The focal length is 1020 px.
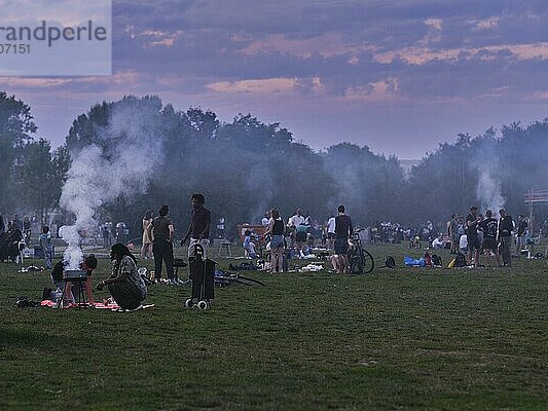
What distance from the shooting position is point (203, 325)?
15.6 m

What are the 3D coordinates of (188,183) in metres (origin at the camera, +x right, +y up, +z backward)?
(-5.23, 1.35, -62.39)

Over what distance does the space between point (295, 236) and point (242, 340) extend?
27307 mm

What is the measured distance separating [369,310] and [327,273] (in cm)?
1155

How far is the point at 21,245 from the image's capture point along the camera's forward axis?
38.1 metres

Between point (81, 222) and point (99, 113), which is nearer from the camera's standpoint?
point (81, 222)

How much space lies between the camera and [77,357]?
12027 millimetres

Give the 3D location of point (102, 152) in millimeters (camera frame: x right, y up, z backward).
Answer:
(-9194, 2835, -54517)

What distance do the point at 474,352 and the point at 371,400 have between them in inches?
143

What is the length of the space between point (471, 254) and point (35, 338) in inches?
932

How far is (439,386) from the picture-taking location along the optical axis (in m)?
10.0

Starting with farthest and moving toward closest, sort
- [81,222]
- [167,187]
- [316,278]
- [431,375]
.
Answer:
[167,187], [81,222], [316,278], [431,375]

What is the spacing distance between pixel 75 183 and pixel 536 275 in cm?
2708

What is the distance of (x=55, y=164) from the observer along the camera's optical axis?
73929 mm

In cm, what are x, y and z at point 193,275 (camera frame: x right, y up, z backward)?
(-146, -128, -1855)

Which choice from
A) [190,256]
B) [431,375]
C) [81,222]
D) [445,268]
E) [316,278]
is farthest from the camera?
[81,222]

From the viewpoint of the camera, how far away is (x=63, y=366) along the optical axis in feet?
37.2

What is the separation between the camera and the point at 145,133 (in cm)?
6097

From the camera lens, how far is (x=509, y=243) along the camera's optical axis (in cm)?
3529

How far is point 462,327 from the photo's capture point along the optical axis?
610 inches

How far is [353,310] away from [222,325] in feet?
10.8

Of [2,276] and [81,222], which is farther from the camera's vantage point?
[81,222]

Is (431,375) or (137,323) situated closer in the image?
(431,375)
